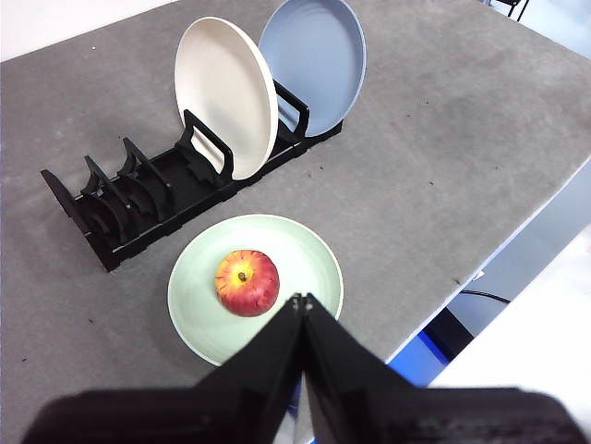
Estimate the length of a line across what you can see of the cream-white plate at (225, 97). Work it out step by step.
True span ≈ 19.9 cm
Opposite edges: (203, 18), (249, 177)
Span in pixels = √((249 - 203)² + (177 - 18)²) = 166 px
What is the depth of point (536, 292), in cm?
53.6
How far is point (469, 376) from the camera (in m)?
0.471
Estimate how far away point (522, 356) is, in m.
0.487
